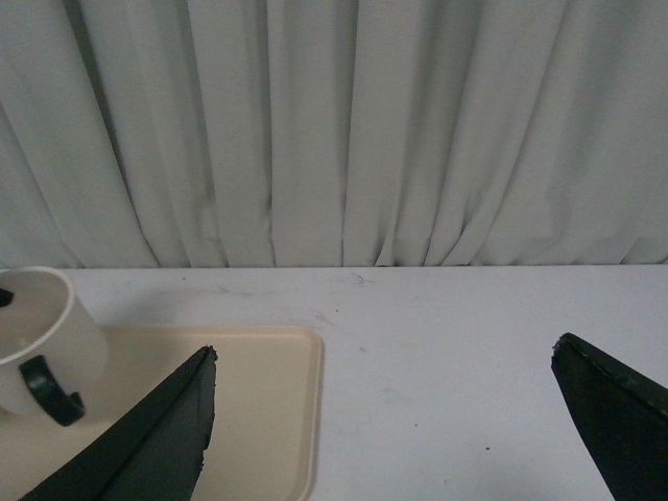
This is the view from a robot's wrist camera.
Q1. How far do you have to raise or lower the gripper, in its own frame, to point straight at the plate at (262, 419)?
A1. Down: 26.4cm.

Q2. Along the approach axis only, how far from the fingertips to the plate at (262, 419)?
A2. Approx. 18.8cm.

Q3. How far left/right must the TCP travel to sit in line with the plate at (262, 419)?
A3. Left: 7.7cm.

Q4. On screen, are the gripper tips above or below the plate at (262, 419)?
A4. Above.

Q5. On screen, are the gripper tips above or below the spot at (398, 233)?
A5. Below.

